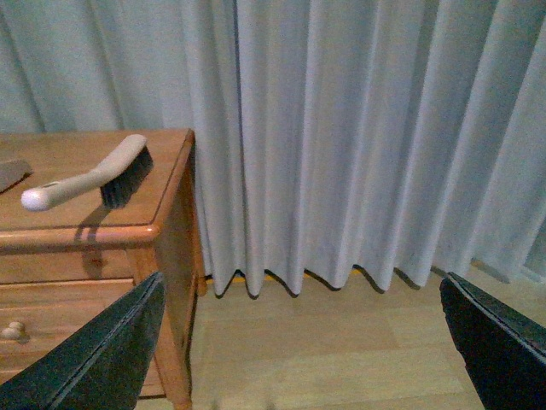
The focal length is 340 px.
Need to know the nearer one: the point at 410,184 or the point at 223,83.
the point at 223,83

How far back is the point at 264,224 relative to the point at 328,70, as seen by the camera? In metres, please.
0.173 meters

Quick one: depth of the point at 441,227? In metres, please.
0.912 meters

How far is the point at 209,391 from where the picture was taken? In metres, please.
0.756 meters

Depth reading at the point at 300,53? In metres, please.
0.693 meters

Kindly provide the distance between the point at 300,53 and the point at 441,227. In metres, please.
0.585 meters

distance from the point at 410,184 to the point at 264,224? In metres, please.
0.392 meters

